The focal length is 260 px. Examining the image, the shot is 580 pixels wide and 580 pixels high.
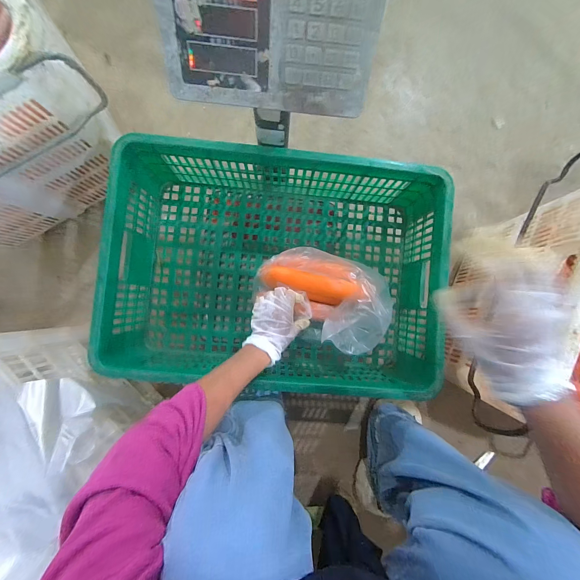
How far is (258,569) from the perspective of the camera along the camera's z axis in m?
0.171

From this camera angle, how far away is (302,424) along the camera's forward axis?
67.3 centimetres

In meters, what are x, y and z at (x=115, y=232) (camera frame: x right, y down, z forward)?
(-0.299, -0.099, 0.440)

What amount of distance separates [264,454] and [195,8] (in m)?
0.485

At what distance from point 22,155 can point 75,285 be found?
0.322 metres

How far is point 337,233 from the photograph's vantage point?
58.8 cm

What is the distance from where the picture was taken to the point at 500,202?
72.8 cm

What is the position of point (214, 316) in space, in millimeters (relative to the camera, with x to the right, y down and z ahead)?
(-167, 59, 573)

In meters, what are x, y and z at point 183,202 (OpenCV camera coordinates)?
(-0.238, -0.195, 0.574)

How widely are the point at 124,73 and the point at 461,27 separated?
3.212 feet

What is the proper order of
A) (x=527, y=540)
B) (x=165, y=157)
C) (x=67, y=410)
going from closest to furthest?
(x=527, y=540) → (x=67, y=410) → (x=165, y=157)

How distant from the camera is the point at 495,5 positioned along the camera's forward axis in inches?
30.43

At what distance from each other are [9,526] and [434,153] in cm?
115.7

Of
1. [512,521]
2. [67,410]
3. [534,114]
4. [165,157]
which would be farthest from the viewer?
[534,114]

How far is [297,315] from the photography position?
51.2 centimetres

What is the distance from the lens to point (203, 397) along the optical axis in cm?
31.4

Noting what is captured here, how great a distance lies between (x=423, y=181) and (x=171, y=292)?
555 mm

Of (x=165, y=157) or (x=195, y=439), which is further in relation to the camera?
(x=165, y=157)

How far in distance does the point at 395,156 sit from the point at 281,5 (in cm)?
55.7

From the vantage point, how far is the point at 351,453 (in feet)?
2.151

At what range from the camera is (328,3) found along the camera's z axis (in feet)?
0.875

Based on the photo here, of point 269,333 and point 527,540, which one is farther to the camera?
point 269,333

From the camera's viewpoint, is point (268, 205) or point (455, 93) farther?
point (455, 93)
